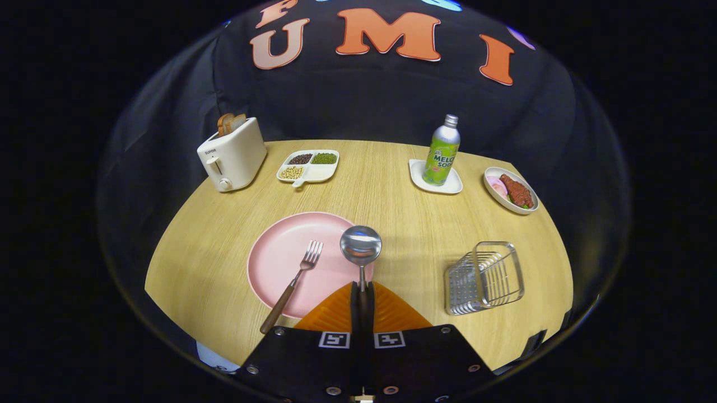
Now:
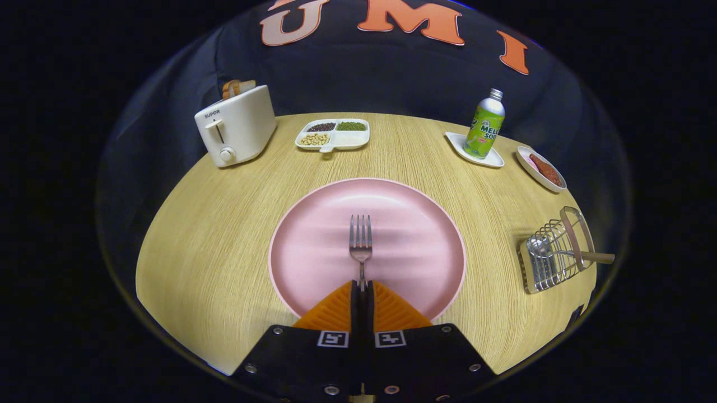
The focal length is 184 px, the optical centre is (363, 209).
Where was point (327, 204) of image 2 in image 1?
[291, 229]
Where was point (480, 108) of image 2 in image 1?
[434, 137]
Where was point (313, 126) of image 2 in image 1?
[295, 157]
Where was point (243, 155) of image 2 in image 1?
[238, 184]
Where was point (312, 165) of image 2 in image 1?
[287, 196]
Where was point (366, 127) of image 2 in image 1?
[336, 160]
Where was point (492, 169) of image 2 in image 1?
[447, 196]
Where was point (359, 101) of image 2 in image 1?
[341, 127]
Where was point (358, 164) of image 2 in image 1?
[321, 196]
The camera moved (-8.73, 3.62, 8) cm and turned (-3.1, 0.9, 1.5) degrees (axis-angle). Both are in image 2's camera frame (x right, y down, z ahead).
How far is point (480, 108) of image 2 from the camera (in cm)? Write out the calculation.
In image 1: (434, 137)
Lens distortion: too large to triangulate
Depth ≈ 24.2 cm
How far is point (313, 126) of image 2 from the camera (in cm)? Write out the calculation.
In image 1: (295, 157)
Lens distortion: too large to triangulate
Depth ≈ 37.4 cm
